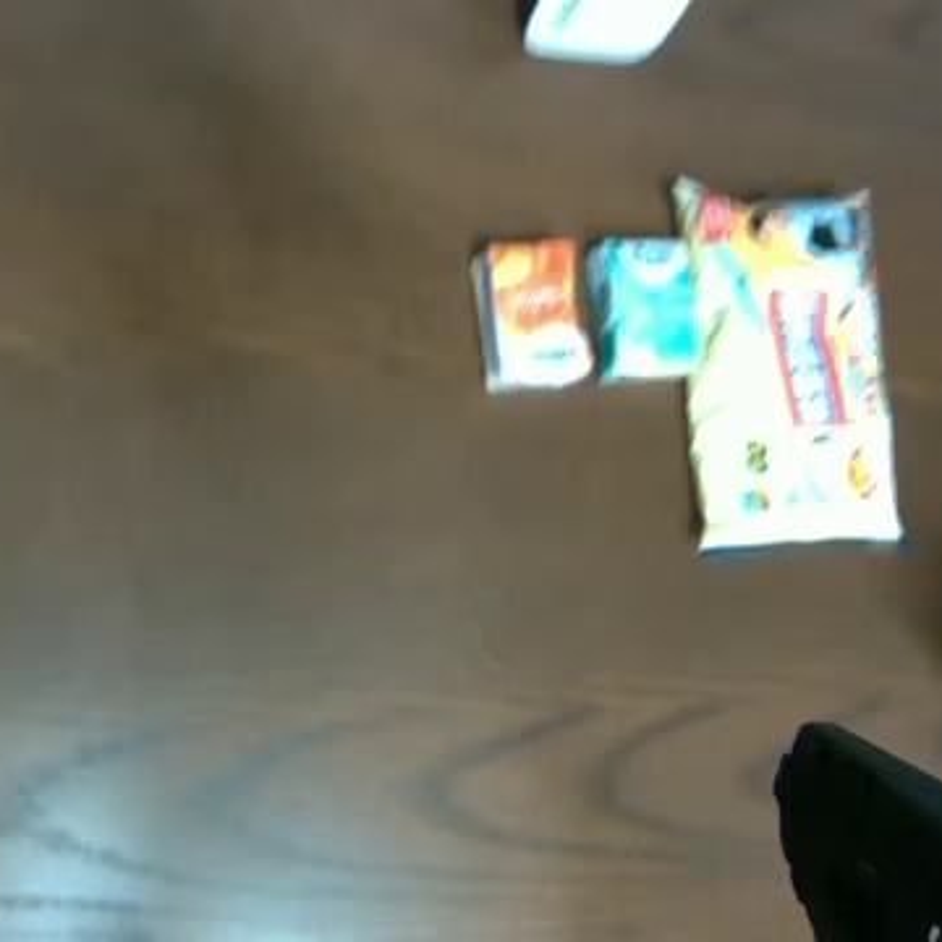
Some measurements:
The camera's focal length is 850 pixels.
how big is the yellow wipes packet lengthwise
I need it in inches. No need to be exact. 7 inches
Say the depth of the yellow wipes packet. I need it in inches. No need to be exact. 18 inches
